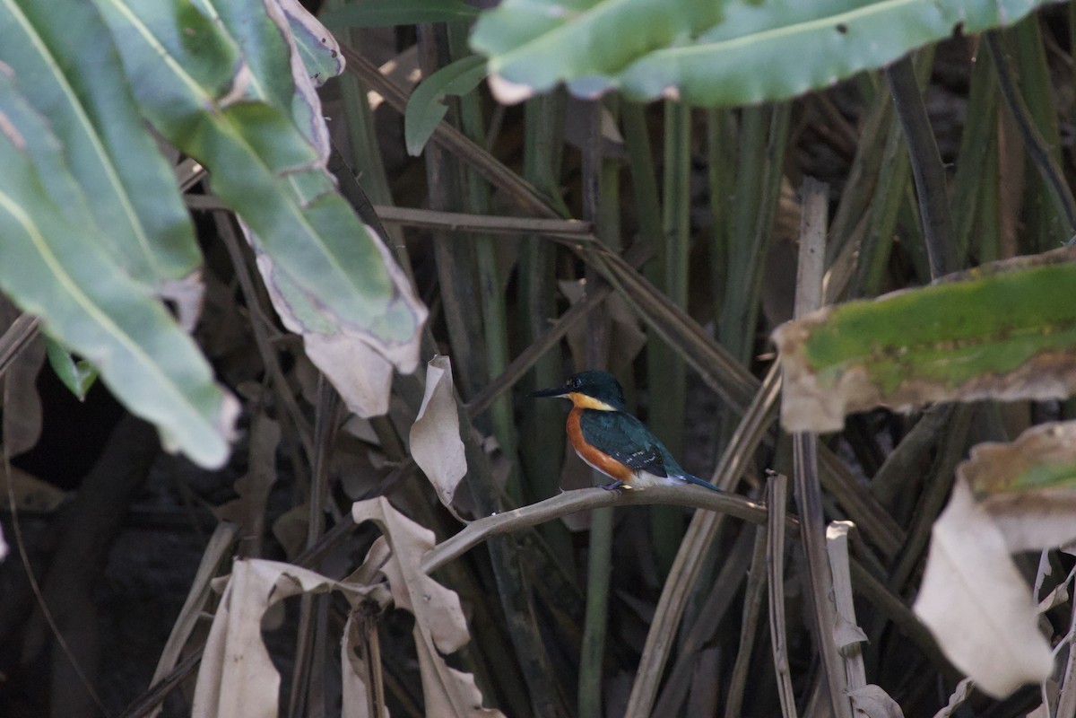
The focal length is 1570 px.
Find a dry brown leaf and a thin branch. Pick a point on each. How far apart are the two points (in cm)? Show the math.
Dry brown leaf: pixel (980, 600), depth ≈ 70.5 cm
Thin branch: pixel (583, 505), depth ≈ 92.6 cm
Gap in the image plane ≈ 17.4 cm
Depth gap = 92.6 - 70.5 = 22.1 cm
Distance = √(gap in the image plane² + depth gap²) = √(17.4² + 22.1²) = 28.1 cm
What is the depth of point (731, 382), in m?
1.15
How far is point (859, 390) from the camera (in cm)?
74.5
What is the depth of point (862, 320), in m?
0.75
